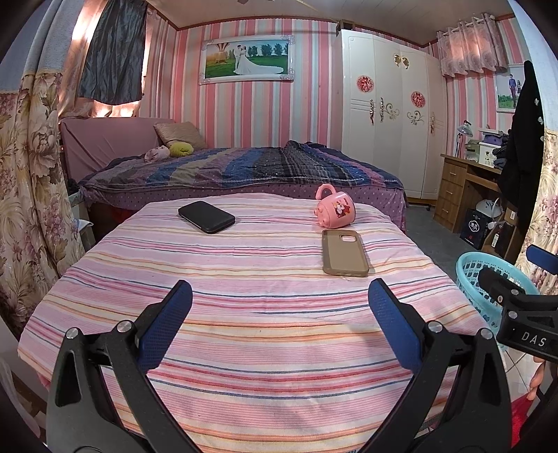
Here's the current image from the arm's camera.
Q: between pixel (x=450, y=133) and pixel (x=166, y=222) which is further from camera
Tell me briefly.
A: Pixel (x=450, y=133) is further.
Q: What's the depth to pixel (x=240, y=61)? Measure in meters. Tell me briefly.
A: About 2.334 m.
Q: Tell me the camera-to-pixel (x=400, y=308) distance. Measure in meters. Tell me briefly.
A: Its depth is about 0.076 m.
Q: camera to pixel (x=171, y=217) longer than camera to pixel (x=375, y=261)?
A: yes
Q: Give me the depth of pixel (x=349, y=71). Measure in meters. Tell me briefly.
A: 1.900 m or so.
